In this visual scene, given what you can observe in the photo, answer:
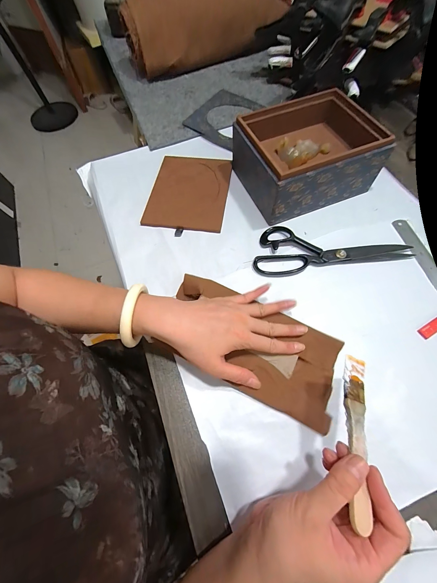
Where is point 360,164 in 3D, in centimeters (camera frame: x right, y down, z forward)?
(23.2, -20.7, 40.1)

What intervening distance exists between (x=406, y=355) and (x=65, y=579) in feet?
1.359

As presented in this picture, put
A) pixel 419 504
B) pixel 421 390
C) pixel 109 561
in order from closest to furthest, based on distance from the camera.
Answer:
pixel 109 561 < pixel 419 504 < pixel 421 390

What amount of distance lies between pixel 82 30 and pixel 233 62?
1.293 m

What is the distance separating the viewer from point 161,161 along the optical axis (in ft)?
1.796

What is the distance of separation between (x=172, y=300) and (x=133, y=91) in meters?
0.627

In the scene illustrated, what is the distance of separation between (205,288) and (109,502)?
258mm

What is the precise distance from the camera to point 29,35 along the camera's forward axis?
1477mm

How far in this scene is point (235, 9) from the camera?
62.0 cm

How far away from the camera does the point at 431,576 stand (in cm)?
24.9

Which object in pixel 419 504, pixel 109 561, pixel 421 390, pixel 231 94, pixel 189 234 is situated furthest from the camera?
pixel 231 94

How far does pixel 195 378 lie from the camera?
34.2 cm

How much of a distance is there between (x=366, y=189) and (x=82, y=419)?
1.863ft

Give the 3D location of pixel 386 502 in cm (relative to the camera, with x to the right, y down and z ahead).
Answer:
(13.7, 17.2, 20.0)

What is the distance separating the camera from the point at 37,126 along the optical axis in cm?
210.5

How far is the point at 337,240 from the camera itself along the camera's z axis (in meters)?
0.429

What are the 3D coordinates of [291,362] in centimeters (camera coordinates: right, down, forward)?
(9.9, 9.6, 33.2)

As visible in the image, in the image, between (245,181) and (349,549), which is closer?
(349,549)

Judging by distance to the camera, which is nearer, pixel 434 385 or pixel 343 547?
pixel 343 547

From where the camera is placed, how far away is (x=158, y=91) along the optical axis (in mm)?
624

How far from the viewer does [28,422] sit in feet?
0.561

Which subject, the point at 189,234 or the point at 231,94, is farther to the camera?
the point at 231,94

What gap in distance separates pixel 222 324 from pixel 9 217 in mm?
1572
